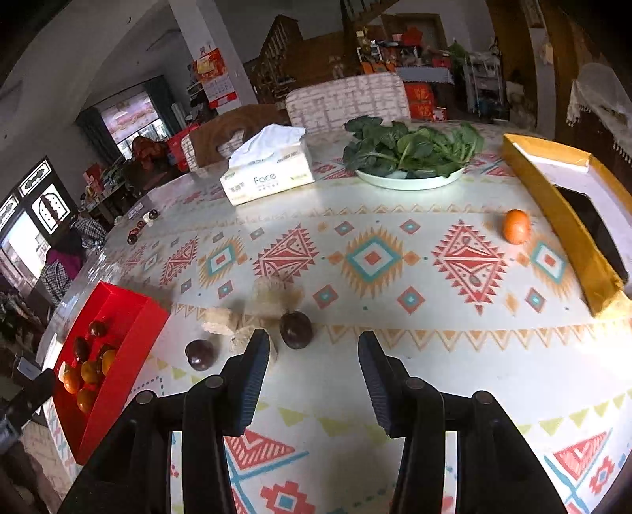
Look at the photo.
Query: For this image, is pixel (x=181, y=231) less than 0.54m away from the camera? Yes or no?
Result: Yes
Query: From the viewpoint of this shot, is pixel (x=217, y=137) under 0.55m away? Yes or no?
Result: No
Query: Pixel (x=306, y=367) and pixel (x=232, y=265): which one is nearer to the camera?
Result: pixel (x=306, y=367)
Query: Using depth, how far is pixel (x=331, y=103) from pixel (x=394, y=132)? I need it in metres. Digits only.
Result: 0.545
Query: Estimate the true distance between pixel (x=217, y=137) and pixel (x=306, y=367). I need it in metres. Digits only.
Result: 0.935
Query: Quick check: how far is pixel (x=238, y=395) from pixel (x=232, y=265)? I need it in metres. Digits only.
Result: 0.220
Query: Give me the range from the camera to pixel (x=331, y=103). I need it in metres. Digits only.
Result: 0.658
